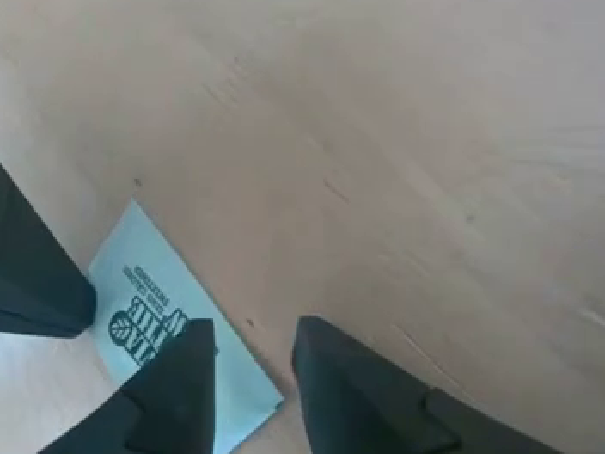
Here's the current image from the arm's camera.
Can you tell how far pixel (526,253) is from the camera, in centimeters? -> Close to 9.0 cm.
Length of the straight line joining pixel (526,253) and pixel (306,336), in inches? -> Straight line: 1.5 in.
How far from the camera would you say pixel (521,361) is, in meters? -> The camera is 0.084 m from pixel (521,361).
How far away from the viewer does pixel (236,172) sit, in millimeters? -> Its depth is about 119 mm.
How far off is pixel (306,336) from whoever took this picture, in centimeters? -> Its depth is about 10.3 cm.
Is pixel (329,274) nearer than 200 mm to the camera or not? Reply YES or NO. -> YES
